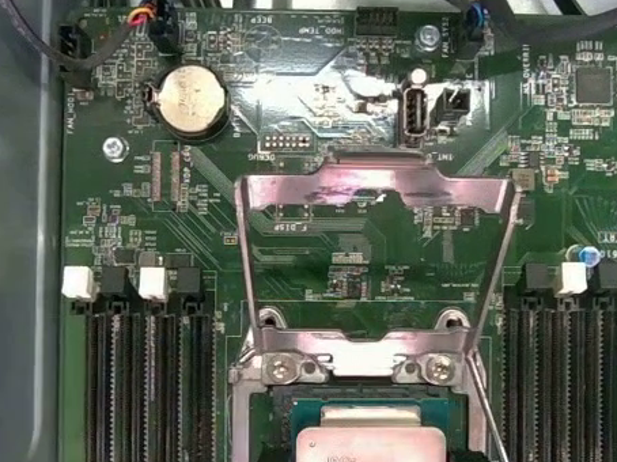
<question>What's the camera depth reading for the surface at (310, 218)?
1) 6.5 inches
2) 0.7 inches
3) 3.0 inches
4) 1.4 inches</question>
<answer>1)</answer>
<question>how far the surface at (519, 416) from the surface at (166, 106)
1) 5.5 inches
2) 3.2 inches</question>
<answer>1)</answer>
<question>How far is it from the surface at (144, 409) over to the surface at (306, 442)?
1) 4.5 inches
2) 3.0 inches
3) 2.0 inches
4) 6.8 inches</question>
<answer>3)</answer>
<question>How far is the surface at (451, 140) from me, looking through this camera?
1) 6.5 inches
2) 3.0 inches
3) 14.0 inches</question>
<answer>1)</answer>
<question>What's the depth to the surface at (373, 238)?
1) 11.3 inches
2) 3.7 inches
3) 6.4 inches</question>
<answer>3)</answer>
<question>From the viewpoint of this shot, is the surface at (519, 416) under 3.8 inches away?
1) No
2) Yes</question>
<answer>1)</answer>
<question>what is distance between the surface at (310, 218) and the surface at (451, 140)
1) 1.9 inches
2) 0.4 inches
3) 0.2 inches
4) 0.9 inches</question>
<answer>1)</answer>
